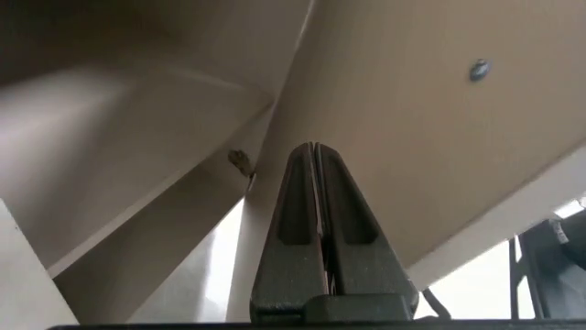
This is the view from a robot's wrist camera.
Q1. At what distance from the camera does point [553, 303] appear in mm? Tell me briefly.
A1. The camera sees point [553, 303] at a depth of 358 millimeters.

